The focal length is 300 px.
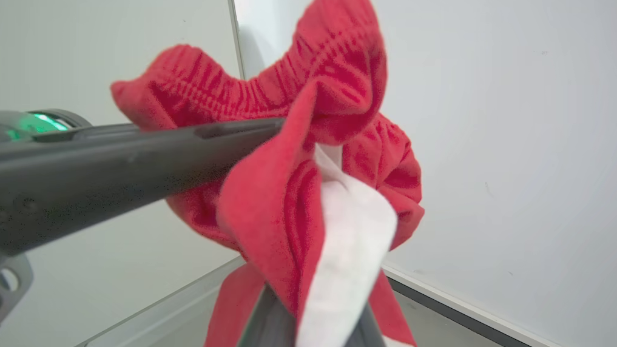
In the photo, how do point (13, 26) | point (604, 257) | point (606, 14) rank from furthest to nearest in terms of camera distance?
point (13, 26) → point (604, 257) → point (606, 14)

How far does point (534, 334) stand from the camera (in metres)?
0.461

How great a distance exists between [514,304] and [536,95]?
13.69 inches

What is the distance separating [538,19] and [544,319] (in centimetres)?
45.3

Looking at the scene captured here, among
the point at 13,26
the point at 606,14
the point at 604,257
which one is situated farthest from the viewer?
the point at 13,26

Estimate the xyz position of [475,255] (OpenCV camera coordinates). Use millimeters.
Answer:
(300, 145, 505)

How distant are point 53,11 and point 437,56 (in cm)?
62.6

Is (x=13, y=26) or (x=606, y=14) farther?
(x=13, y=26)

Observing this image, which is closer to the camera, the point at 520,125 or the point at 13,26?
the point at 520,125

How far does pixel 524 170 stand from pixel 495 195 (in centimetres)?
5.7

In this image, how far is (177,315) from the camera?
2.297 ft

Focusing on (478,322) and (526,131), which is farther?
(478,322)

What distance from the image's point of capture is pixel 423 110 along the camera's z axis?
1.694 feet

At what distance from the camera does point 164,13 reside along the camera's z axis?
61.3 cm

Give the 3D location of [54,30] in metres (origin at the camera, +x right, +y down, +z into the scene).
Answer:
(-0.422, -0.237, 0.512)

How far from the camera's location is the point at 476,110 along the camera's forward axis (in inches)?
17.75

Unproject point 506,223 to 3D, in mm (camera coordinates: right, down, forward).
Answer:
(318, 79, 456)

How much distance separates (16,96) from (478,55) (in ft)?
2.369

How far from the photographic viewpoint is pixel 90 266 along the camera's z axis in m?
0.565

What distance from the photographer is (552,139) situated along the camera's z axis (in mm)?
383

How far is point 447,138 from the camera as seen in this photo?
49.6cm

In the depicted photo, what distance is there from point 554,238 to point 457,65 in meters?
0.296

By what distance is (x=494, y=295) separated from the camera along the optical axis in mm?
499
